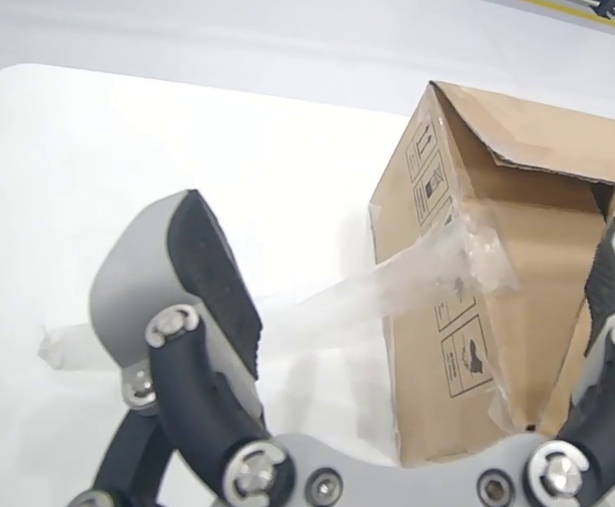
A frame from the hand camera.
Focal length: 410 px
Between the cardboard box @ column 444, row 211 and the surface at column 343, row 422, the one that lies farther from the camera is the surface at column 343, row 422.
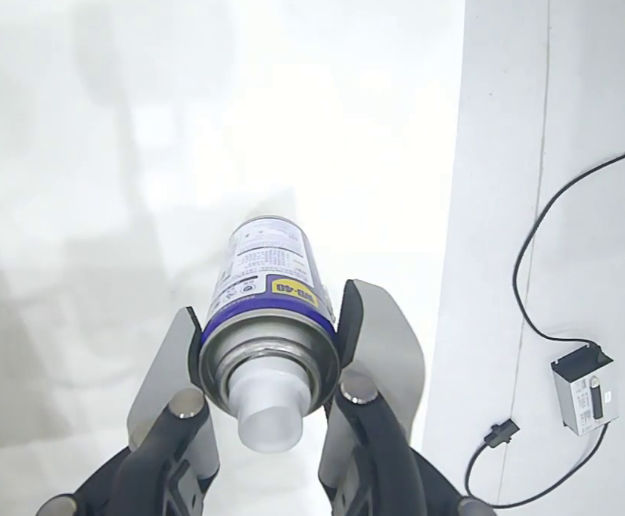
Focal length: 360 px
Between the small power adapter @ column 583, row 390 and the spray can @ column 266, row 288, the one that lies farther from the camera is the small power adapter.
